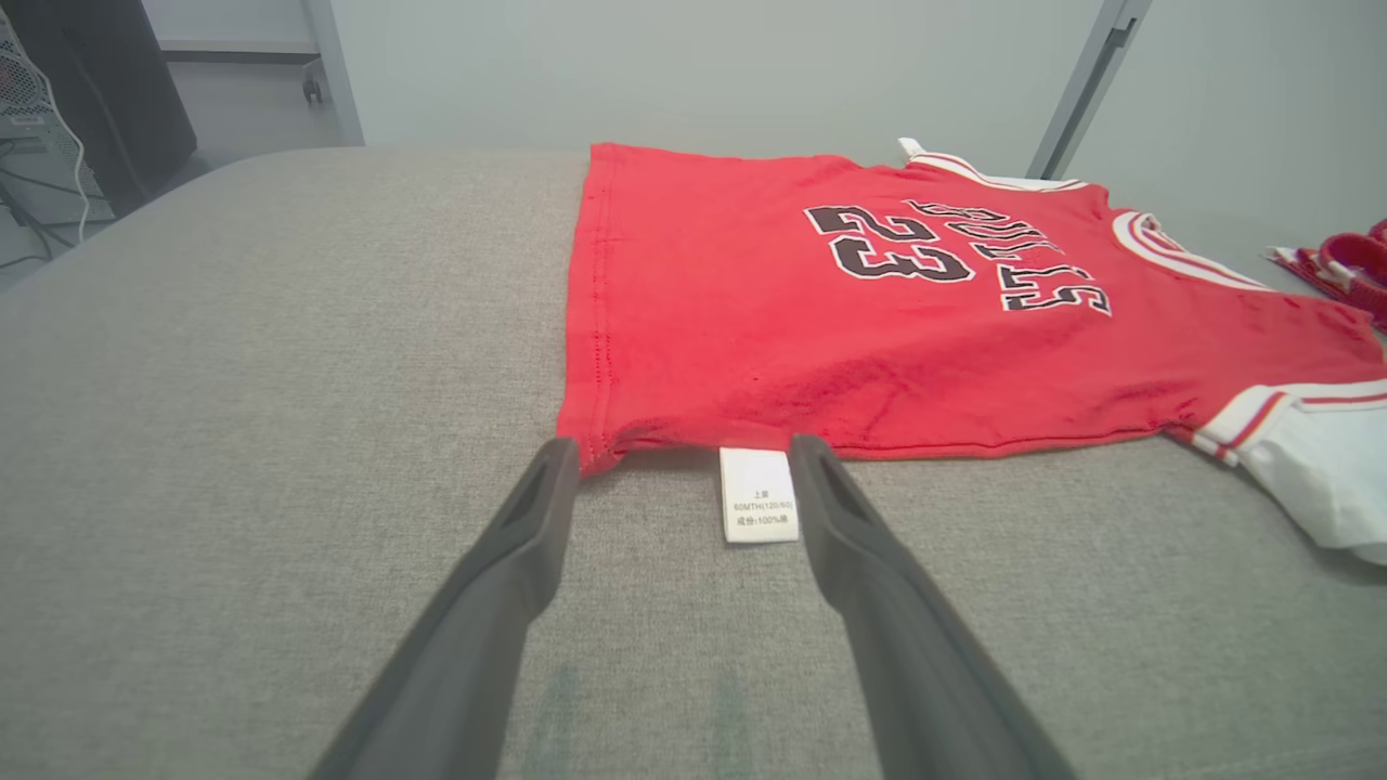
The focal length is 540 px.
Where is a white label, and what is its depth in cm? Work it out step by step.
Location: (759, 494)
Endpoints: (755, 449), (761, 542)
Size in the image = sqrt((761 - 755)**2 + (542 - 449)**2) = 93 px
True size ~ 3.1 cm
Distance from the camera = focal length * true size / size in the image = 540 * 3.1 / 93 = 18.0 cm
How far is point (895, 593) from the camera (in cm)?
7.0
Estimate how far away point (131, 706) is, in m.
0.131
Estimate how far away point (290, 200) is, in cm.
32.9
